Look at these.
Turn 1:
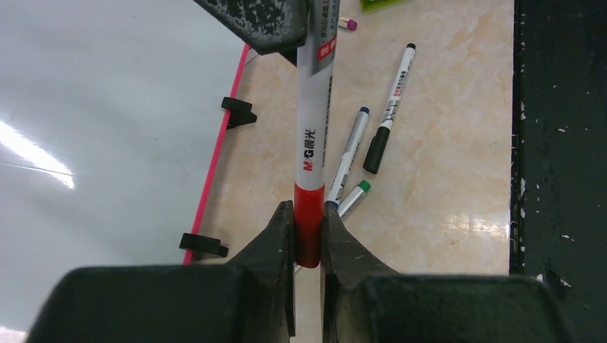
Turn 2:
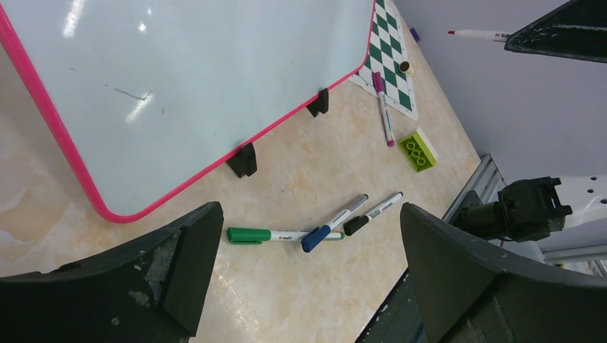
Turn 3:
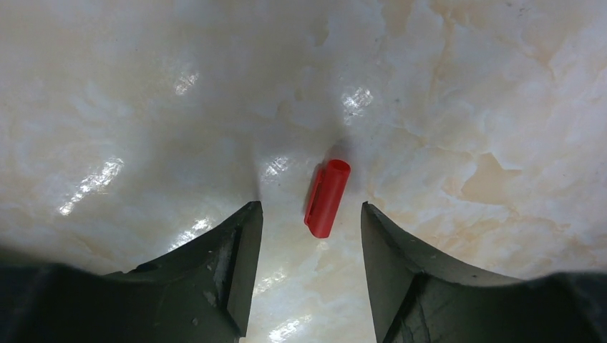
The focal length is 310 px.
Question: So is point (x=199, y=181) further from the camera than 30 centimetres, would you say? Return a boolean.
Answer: False

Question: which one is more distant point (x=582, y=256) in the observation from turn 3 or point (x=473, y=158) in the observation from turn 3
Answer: I'd go with point (x=582, y=256) in the observation from turn 3.

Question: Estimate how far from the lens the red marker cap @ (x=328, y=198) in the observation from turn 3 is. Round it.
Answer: 15 centimetres.

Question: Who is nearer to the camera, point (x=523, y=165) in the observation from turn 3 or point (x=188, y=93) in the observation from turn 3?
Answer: Point (x=188, y=93) in the observation from turn 3 sits closer.

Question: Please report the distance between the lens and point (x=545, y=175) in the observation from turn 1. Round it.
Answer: Roughly 20 centimetres from the viewpoint.

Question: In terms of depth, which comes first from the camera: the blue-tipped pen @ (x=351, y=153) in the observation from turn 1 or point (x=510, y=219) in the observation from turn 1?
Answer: Pretty sure it's point (x=510, y=219) in the observation from turn 1.

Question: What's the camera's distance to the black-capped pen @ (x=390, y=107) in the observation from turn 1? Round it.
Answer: About 27 centimetres.

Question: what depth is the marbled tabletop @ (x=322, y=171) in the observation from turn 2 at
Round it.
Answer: 38 centimetres from the camera.

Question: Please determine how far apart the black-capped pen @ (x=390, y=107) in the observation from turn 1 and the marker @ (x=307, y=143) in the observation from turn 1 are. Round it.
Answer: My estimate is 19 centimetres.

